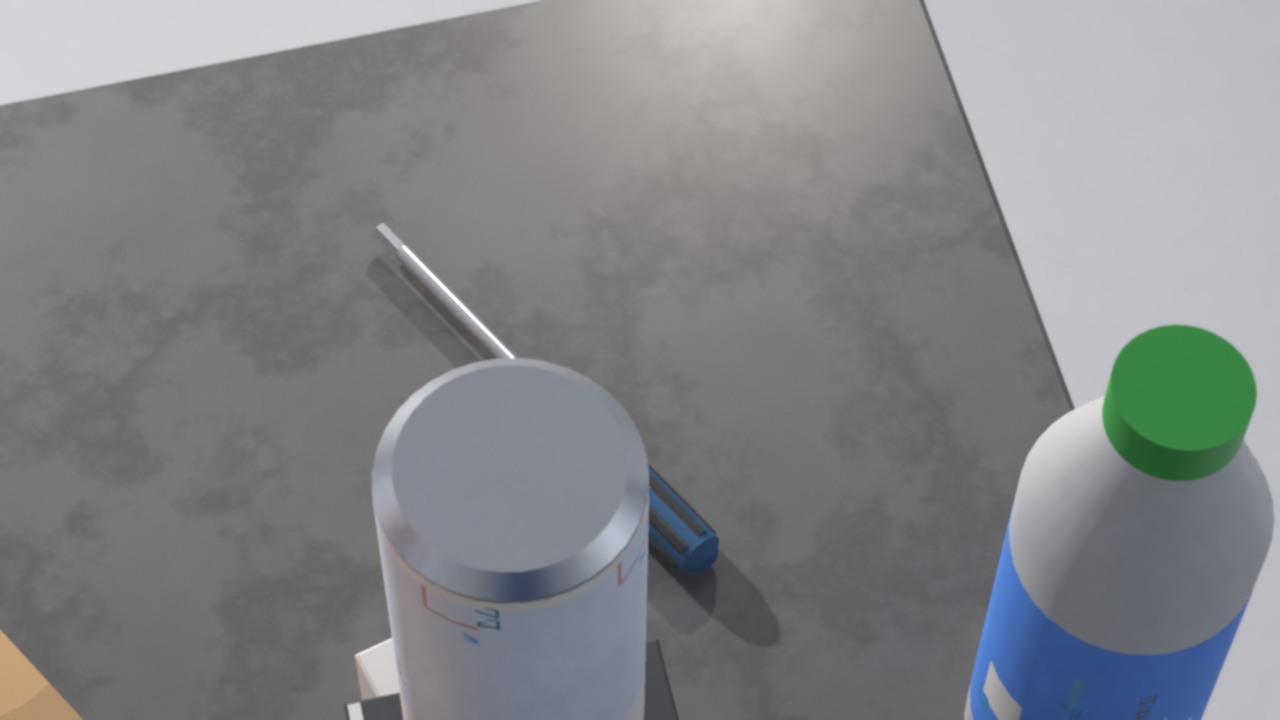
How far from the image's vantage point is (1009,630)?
70.4 cm

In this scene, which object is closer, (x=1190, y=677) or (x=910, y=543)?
(x=1190, y=677)

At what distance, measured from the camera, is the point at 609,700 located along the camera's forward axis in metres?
0.631

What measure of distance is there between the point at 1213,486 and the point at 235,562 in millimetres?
275

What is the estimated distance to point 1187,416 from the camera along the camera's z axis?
62.7cm

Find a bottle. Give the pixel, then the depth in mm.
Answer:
(1130,544), 650 mm

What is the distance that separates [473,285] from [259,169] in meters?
0.072

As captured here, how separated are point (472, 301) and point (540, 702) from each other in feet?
0.798

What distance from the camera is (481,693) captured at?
0.611 m

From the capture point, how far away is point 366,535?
2.636 feet

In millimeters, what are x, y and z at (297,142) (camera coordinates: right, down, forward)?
(-97, -61, 867)

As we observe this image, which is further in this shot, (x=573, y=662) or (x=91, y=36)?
(x=91, y=36)

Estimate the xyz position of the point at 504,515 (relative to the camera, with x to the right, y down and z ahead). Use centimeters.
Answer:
(-2.6, 2.9, 57.8)

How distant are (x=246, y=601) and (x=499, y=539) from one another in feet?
0.761

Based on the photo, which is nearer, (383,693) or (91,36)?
(383,693)

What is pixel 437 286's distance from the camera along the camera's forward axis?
32.75 inches

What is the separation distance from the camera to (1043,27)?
1952 millimetres

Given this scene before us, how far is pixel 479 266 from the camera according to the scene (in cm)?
84.6
